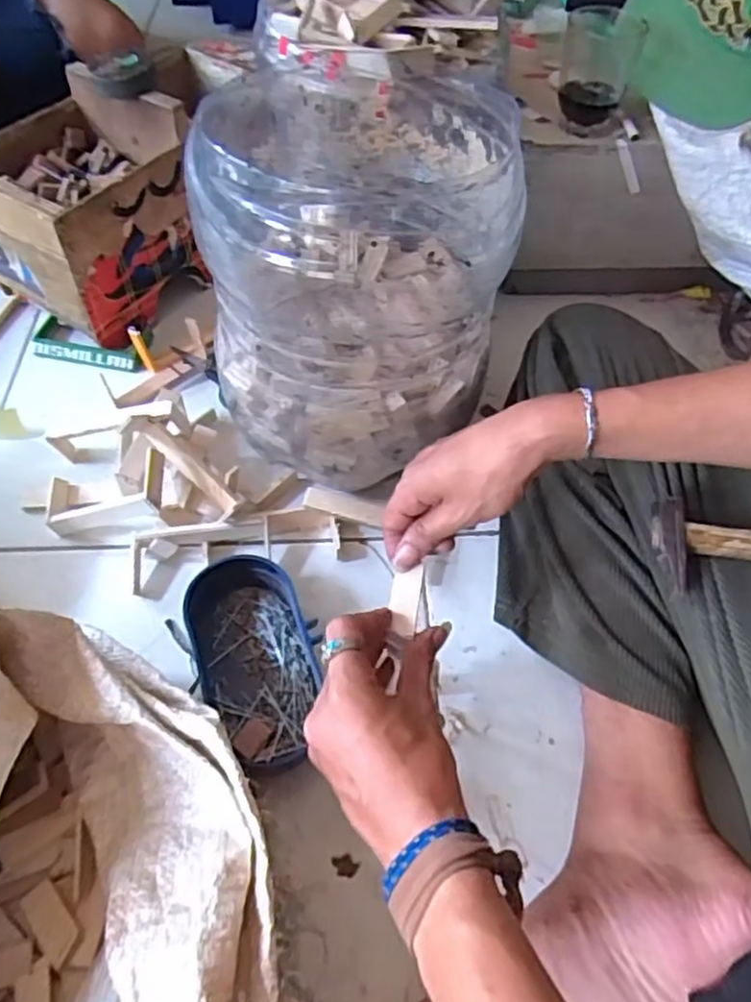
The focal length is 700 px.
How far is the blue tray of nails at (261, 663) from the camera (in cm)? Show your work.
Endpoints: (231, 557), (283, 769)
True size: about 16.5 cm
Size in pixels = sqrt((283 - 231)^2 + (769 - 557)^2) = 218 px
Depth = focal length * true size / size in pixels = 700 * 16.5 / 218 = 53.0 cm
